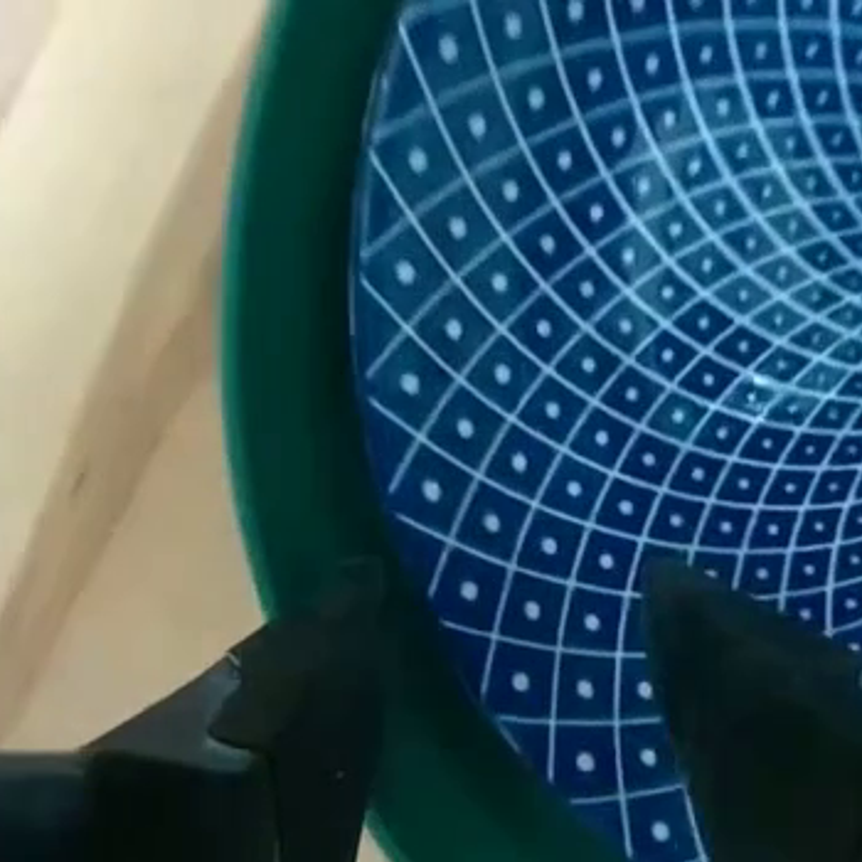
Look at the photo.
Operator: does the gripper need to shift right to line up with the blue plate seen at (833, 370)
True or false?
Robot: true
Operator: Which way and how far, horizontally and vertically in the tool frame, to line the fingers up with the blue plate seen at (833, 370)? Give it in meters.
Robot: Move the gripper 0.053 m right and 0.023 m up.
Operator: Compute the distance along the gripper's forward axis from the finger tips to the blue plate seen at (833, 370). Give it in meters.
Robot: The blue plate seen at (833, 370): 0.030 m.
